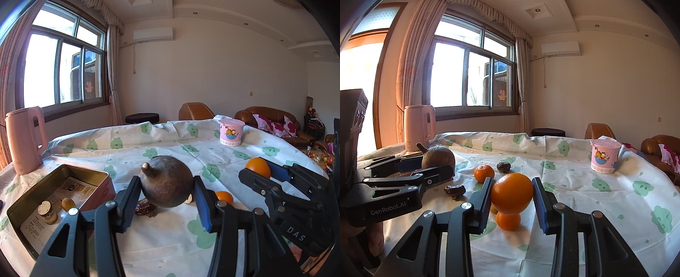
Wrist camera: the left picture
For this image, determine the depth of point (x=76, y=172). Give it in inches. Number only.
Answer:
9.2
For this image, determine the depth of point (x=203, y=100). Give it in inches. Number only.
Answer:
94.6
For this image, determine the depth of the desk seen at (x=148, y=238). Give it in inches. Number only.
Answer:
5.5
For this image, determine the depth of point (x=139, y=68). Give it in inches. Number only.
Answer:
87.7
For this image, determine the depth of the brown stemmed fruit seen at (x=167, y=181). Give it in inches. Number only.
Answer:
3.8
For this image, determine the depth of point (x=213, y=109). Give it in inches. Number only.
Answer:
96.5
